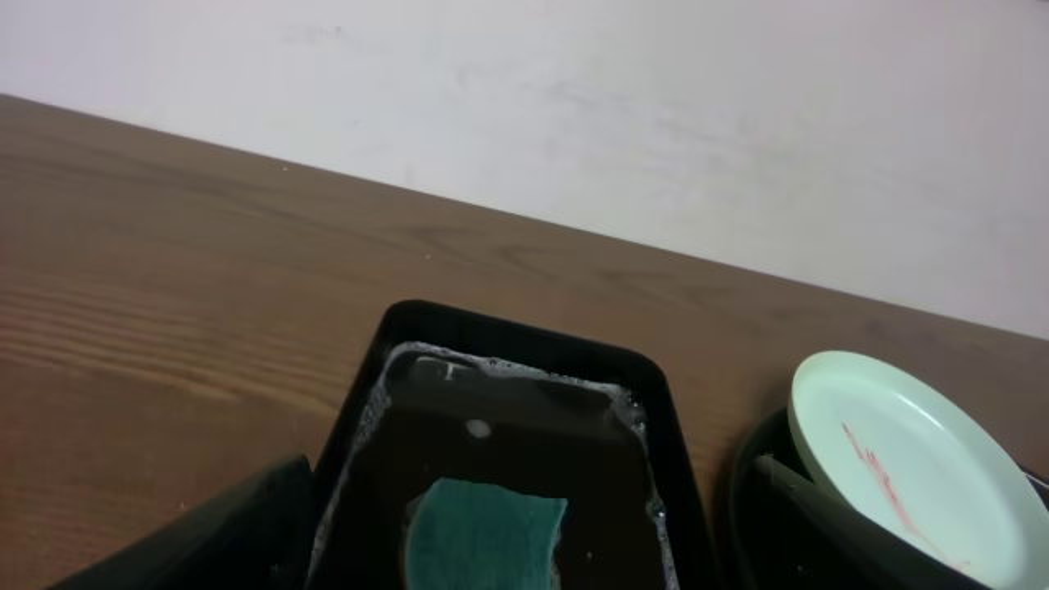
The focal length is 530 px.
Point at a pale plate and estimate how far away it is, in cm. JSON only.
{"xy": [897, 453], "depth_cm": 38.3}
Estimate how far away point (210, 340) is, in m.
0.32
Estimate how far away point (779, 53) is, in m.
0.52
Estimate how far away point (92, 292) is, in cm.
32.8
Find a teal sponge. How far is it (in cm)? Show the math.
Position in the image: (482, 530)
Edge pixels: (407, 534), (556, 534)
Size in the image = 556 - 407 = 149 px
Physical size ≈ 7.4 cm
Depth = focal length · physical size / size in the image = 530 · 7.4 / 149 = 26.3 cm
